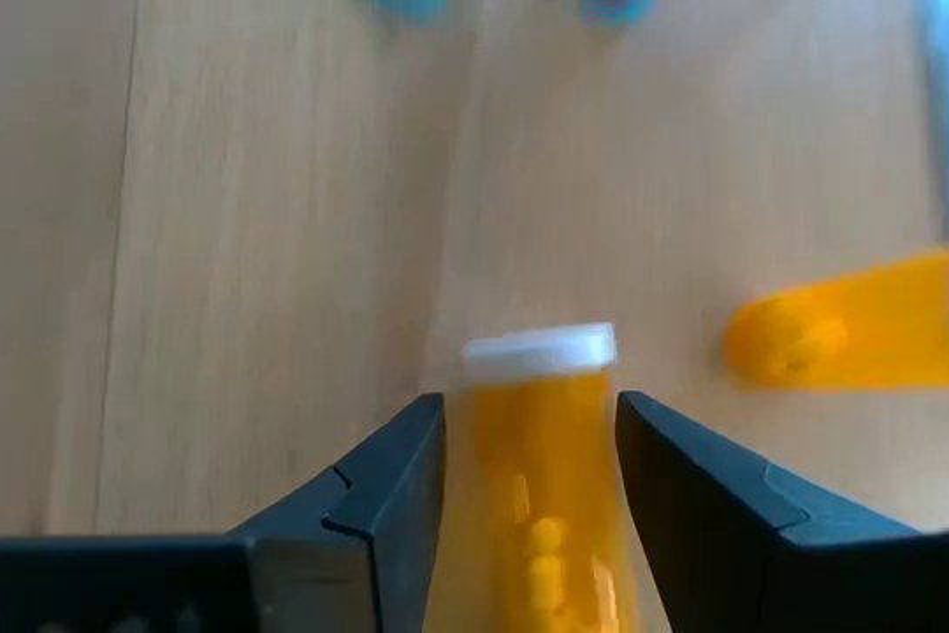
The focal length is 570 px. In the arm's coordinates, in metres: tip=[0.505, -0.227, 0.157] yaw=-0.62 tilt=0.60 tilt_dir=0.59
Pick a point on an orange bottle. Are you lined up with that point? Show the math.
Orange bottle: pixel (921, 322)
Spot straight below the gripper: (540, 413)
Error right in the picture ≈ 0.050 m
Error up in the picture ≈ 0.013 m
Picture right, in the arm's axes = (cos(yaw), sin(yaw)) = (cos(-0.62), sin(-0.62)) = (0.814, -0.581)
Picture up, in the arm's axes = (-sin(yaw), cos(yaw)) = (0.581, 0.814)
Move = error right · picture right + error up · picture up = 0.050 · (0.814, -0.581) + 0.013 · (0.581, 0.814) = (0.048, -0.018) m
Goal = tip + move = (0.505, -0.227) + (0.048, -0.018) = (0.553, -0.245) m
Length of the move = √(0.048² + (-0.018)²) = 0.051 m
Lined up (within 0.02 m)? 0.051 ≥ 0.02, so no
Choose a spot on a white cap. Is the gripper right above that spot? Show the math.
White cap: pixel (528, 354)
Spot straight below the gripper: (540, 413)
Error right in the picture ≈ -0.003 m
Error up in the picture ≈ 0.011 m
Picture right, in the arm's axes = (cos(yaw), sin(yaw)) = (cos(-0.62), sin(-0.62)) = (0.814, -0.581)
Picture up, in the arm's axes = (-sin(yaw), cos(yaw)) = (0.581, 0.814)
Move = error right · picture right + error up · picture up = -0.003 · (0.814, -0.581) + 0.011 · (0.581, 0.814) = (0.004, 0.011) m
Goal = tip + move = (0.505, -0.227) + (0.004, 0.011) = (0.509, -0.216) m
Length of the move = √(0.004² + 0.011²) = 0.012 m
Lined up (within 0.02 m)? 0.012 < 0.02, so yes
